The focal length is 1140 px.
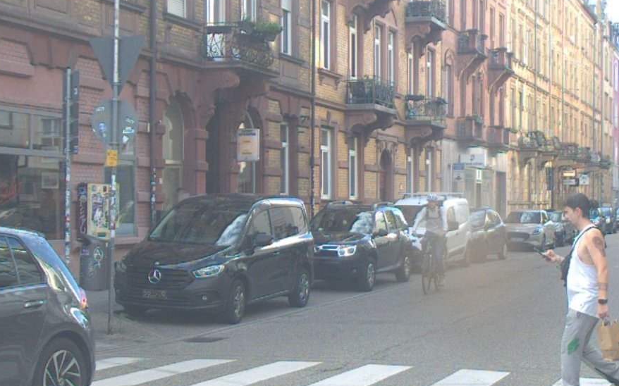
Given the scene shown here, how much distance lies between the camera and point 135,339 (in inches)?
573

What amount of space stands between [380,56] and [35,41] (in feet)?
67.5

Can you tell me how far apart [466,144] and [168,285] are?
3398 centimetres

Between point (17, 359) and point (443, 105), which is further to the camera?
point (443, 105)

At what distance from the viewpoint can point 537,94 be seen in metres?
67.0

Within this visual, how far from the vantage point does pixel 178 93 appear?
24.9 metres

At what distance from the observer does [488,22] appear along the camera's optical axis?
54591 millimetres

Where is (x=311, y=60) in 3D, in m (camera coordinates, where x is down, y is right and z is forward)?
(-3.62, 0.05, 32.80)

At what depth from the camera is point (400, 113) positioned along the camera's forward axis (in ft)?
134

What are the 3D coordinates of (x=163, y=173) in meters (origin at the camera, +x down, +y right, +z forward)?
(-0.39, -3.10, 24.40)

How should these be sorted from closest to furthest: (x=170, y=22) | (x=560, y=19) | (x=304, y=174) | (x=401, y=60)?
(x=170, y=22) < (x=304, y=174) < (x=401, y=60) < (x=560, y=19)

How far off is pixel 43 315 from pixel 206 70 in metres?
18.2

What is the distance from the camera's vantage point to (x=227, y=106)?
27.5m

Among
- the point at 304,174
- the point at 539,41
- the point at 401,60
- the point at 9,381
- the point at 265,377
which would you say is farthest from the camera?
the point at 539,41

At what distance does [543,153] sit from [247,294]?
5199 centimetres

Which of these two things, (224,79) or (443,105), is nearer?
(224,79)

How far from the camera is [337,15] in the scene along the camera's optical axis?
3485 cm

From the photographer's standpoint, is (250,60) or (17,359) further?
(250,60)

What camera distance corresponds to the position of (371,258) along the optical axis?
22356 mm

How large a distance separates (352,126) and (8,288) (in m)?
28.1

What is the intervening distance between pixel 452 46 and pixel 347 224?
2592 cm

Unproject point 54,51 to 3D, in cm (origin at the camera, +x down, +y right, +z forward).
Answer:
(-244, -459, 2072)

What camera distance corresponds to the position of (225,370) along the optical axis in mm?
11288
